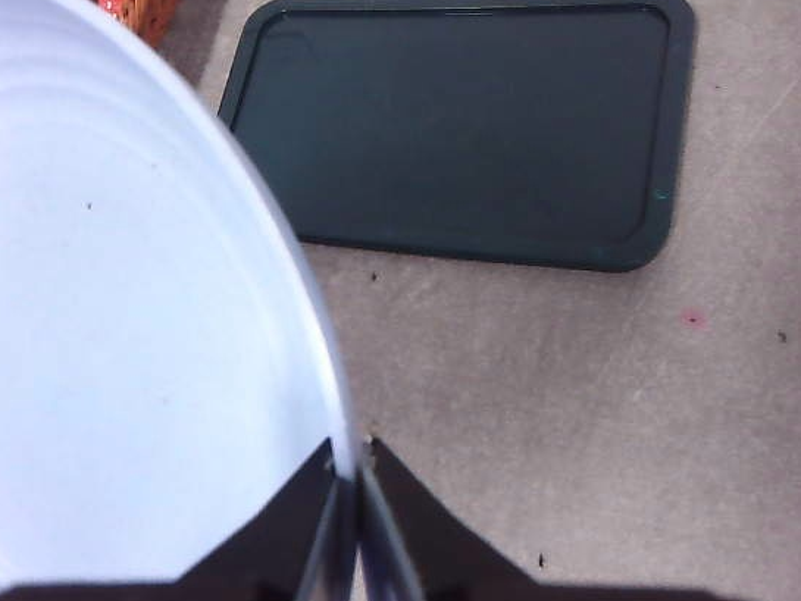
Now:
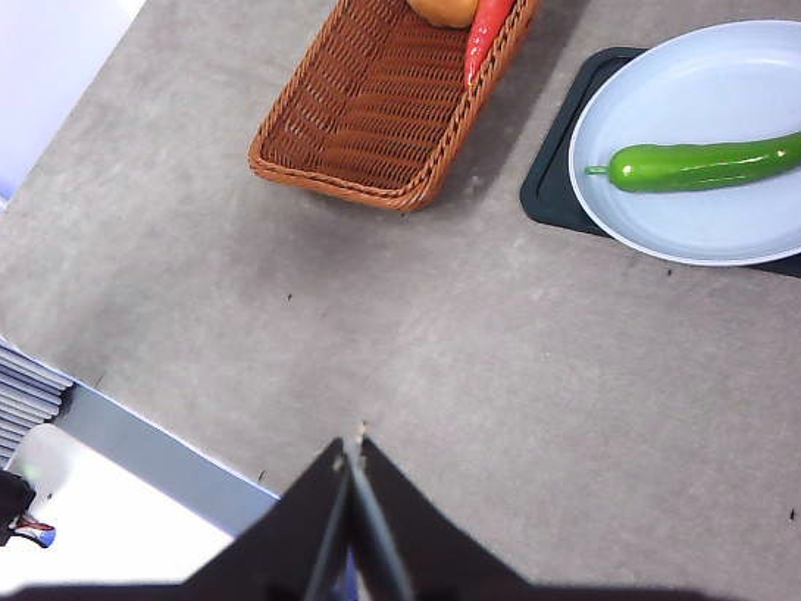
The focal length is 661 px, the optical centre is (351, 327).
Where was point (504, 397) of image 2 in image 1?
hidden
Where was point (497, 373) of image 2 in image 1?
hidden
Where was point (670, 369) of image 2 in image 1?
[389, 398]
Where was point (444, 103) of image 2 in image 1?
hidden
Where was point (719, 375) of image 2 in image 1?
[440, 397]
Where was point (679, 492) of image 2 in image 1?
hidden
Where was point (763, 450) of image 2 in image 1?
[498, 483]
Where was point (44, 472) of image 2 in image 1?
out of view
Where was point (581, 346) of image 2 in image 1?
hidden
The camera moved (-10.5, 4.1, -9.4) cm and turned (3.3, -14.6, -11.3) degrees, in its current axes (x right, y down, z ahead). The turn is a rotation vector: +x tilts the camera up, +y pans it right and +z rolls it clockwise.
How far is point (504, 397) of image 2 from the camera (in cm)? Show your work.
Same point in image 1: hidden, so can't triangulate
Depth ≈ 45.5 cm
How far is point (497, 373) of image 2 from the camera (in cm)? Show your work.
Same point in image 1: hidden, so can't triangulate
Depth ≈ 46.4 cm
